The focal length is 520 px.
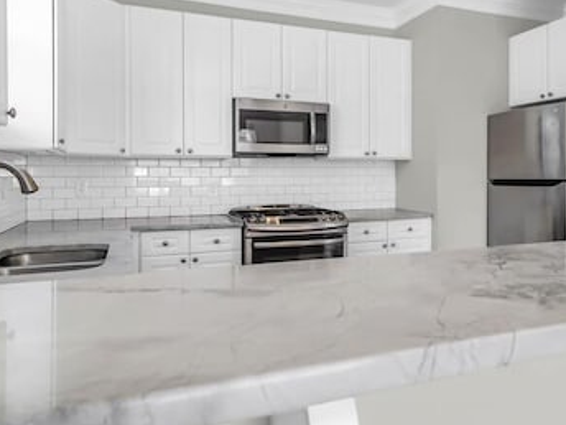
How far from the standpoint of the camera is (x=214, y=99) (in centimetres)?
353

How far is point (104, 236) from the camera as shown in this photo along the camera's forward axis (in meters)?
2.82

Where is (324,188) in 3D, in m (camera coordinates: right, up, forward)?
(0.35, 0.20, 4.11)

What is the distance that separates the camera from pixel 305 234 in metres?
3.28

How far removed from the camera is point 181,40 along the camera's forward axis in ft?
11.3

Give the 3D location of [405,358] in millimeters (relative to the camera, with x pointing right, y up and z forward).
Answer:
(90, -106, 372)

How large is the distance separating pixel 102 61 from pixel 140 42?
0.32m

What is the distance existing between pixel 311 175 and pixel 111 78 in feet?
5.23

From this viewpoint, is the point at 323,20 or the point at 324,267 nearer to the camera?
the point at 324,267

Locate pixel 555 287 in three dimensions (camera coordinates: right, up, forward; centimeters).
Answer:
(30, -8, 53)

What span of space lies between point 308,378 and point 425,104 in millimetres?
3677

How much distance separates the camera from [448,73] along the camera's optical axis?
359 cm

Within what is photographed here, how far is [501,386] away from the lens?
27.1 inches

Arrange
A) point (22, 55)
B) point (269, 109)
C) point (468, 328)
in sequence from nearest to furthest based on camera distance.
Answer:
point (468, 328) < point (22, 55) < point (269, 109)

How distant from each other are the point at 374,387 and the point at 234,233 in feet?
9.59

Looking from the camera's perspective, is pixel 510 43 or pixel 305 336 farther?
pixel 510 43

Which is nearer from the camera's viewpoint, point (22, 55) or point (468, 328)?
point (468, 328)

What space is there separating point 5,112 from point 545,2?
3.74 m

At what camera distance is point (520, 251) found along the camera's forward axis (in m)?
0.80

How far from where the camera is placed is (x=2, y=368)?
1.22 ft

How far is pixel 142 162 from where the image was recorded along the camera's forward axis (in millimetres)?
3707

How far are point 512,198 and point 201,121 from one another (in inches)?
86.2

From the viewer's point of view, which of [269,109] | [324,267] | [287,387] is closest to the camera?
[287,387]
